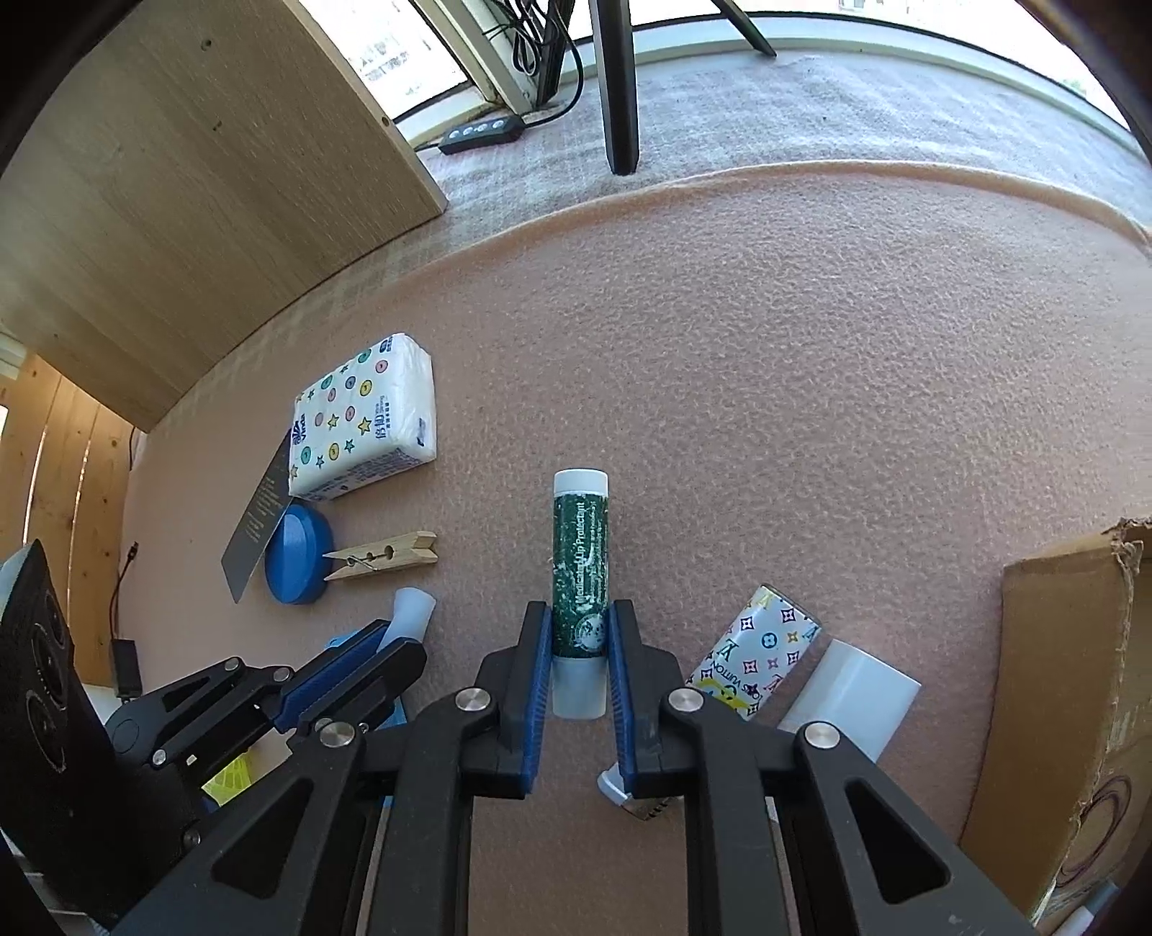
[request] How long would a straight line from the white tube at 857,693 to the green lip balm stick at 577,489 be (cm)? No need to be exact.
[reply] roughly 9 centimetres
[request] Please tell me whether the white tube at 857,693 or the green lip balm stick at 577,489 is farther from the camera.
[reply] the green lip balm stick
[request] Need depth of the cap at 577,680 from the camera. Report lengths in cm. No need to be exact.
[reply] roughly 11 centimetres
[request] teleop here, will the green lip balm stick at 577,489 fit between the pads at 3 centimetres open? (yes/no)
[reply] yes
